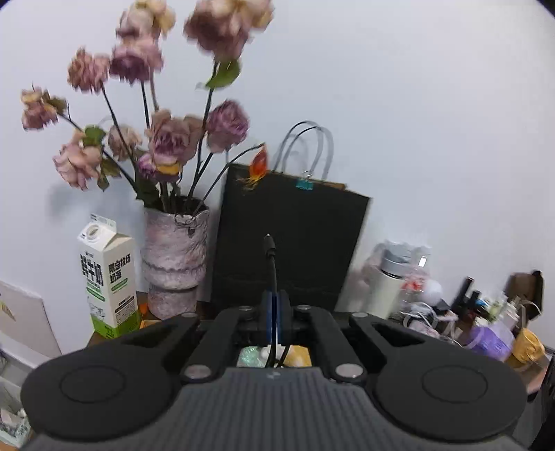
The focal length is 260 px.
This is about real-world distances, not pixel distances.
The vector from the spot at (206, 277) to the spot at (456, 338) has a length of 706 millimetres.
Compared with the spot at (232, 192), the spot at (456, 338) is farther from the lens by 155 millimetres.
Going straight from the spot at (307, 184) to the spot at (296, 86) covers 205 millimetres.
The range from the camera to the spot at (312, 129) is 486 millimetres.
